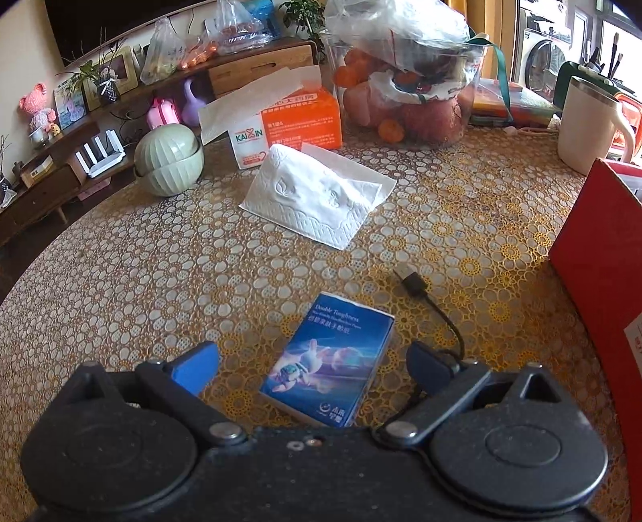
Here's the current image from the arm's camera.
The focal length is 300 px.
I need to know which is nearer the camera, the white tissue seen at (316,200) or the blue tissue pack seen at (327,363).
blue tissue pack
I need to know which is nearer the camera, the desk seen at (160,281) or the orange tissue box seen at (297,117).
desk
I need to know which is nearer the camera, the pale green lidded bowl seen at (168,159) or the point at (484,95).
pale green lidded bowl seen at (168,159)
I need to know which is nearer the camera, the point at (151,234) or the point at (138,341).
point at (138,341)
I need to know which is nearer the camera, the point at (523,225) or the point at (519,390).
point at (519,390)
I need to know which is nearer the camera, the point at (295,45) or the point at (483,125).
point at (483,125)
